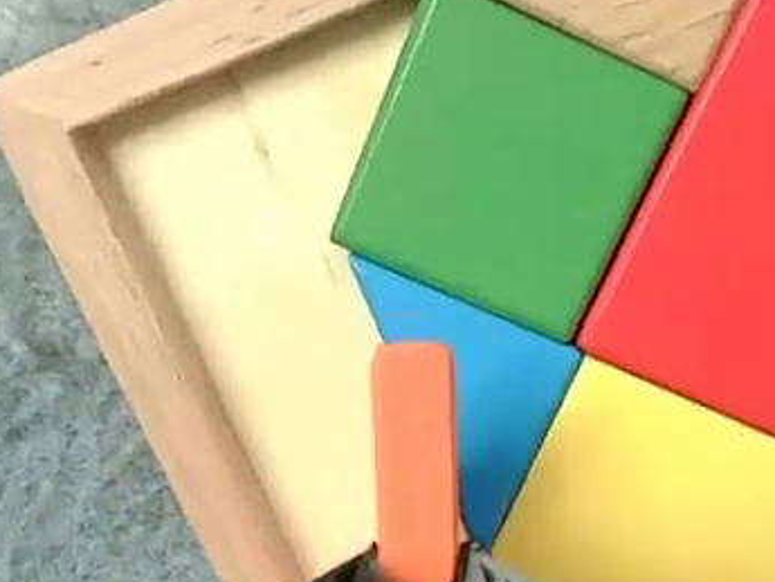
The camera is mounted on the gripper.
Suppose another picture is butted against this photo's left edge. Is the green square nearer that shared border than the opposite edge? No
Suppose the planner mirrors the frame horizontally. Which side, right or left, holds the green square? Left
